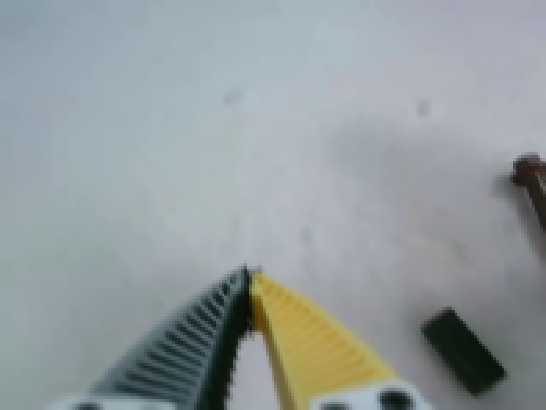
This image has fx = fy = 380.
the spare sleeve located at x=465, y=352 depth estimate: 16.7 cm
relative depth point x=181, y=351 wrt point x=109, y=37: -27.7 cm
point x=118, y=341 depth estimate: 19.9 cm
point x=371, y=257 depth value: 21.0 cm
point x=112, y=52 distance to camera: 34.9 cm
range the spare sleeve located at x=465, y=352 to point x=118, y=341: 16.6 cm
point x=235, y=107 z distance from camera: 28.7 cm
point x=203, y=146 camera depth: 26.8 cm
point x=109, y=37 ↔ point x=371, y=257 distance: 32.0 cm
